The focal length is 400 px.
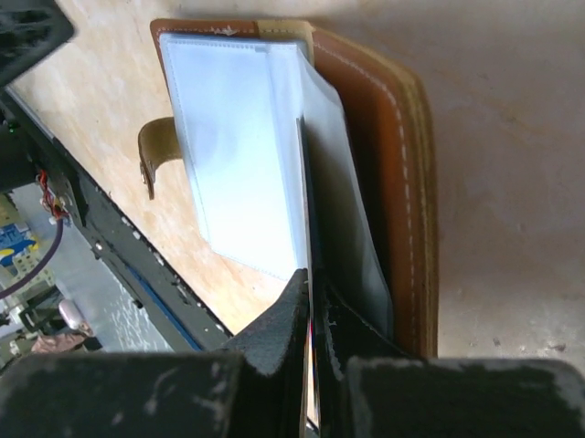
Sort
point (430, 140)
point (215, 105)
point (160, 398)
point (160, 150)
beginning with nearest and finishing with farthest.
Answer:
point (160, 398) → point (430, 140) → point (215, 105) → point (160, 150)

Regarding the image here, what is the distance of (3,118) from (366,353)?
20.03 inches

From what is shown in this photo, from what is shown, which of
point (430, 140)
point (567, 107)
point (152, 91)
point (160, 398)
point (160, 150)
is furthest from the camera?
point (152, 91)

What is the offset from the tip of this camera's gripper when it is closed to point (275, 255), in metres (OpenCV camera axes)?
(-0.015, -0.005, 0.026)

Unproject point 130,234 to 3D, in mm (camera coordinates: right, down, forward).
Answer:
(-134, 13, 339)

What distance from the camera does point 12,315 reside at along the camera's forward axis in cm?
263.0

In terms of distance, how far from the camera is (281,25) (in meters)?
0.120

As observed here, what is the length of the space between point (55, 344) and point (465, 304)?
3.597 metres

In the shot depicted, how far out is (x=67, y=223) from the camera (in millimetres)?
497

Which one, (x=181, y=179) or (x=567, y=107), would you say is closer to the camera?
(x=567, y=107)

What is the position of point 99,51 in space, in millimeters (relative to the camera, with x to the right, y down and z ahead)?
(-108, -94, 230)

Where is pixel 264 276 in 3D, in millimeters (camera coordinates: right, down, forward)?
(-14, 29, 202)

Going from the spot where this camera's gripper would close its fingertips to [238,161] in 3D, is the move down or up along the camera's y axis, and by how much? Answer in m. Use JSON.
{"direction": "up", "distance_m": 0.045}

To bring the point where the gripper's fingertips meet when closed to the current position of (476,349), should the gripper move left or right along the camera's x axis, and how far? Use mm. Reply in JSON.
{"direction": "right", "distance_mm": 50}

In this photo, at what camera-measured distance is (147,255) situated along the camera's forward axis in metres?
0.331

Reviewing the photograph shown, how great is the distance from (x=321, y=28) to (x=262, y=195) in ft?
0.225

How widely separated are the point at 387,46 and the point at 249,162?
2.85 inches

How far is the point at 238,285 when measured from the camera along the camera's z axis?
0.231 meters

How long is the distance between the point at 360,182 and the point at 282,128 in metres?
0.037

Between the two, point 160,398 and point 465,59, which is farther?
point 465,59

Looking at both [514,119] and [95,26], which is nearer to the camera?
[514,119]

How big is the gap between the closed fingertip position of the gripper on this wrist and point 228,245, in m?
0.063

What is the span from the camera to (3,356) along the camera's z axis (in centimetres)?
323.6

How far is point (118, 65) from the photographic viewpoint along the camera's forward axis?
0.220 m

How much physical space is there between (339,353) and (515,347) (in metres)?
0.068

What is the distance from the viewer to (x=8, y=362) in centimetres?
321.1

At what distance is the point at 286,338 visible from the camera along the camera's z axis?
83mm
